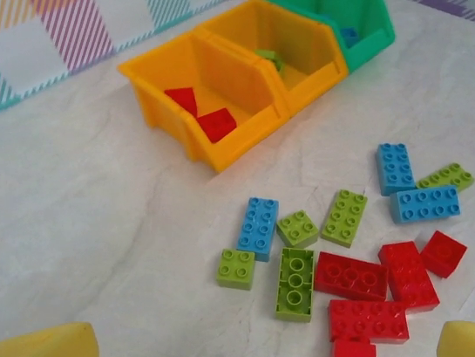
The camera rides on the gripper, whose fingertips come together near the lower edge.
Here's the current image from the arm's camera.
Query: How far in front of the end effector tip, along its axis, is the small red lego @ (442, 253)?
Result: That'd be 20.1 cm.
Query: Give the straight-line distance between the small lime square brick @ (235, 272) and the tool tip.
Result: Roughly 22.7 cm.
Query: Do you know how far the fingertips are from the blue brick @ (261, 217)?
Result: About 26.0 cm from the blue brick @ (261, 217).
Query: Where is the small red lego @ (442, 253) left-right relative to the gripper fingers, and how far?
Result: For the small red lego @ (442, 253): 16.7 cm right.
